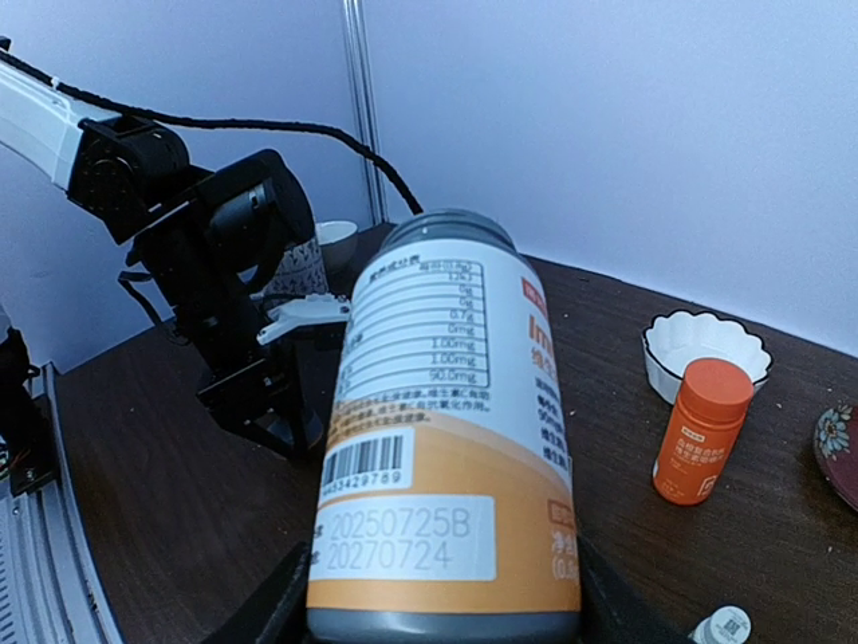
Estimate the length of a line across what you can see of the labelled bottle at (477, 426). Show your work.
Real span: about 4.6 cm
Opposite edges: (330, 426), (565, 426)
Span in the image = 565 - 330 = 235 px
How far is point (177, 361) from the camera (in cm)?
53.9
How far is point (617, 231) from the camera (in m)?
0.628
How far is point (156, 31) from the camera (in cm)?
52.7
